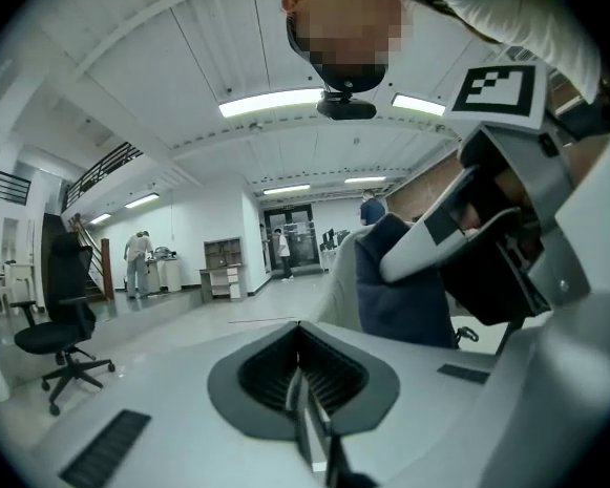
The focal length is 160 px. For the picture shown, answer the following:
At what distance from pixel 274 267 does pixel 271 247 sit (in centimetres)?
60.9

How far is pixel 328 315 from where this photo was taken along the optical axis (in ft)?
0.871

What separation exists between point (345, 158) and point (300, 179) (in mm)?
1276

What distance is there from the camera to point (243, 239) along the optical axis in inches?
121.33

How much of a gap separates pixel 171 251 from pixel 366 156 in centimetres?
517.6

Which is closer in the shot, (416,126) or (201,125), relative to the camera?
(201,125)

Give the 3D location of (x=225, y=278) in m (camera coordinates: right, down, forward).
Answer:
(-1.617, 0.714, 2.930)

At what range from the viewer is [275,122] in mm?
2051

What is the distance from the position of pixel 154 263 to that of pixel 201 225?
141.1cm

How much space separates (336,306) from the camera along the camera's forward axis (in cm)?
29.1

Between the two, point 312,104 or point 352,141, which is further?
point 352,141

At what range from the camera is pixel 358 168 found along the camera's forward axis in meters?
3.955

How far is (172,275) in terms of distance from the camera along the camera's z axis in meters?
2.639

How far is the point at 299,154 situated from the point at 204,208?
2.434 meters

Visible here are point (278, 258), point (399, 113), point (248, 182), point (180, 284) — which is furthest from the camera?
point (278, 258)

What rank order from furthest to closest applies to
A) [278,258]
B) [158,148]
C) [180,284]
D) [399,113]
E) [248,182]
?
[278,258] → [248,182] → [180,284] → [399,113] → [158,148]

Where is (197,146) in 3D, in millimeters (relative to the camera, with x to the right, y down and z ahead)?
(-1705, -1595, 1969)

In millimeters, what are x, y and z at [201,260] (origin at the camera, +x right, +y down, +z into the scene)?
(-2259, 373, 3008)

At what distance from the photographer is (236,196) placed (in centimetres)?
319.3

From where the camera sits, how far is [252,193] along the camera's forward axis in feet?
13.402

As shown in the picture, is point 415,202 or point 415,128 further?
point 415,202

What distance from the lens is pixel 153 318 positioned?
1.445 m

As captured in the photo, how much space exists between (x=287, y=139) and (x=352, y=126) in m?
1.142
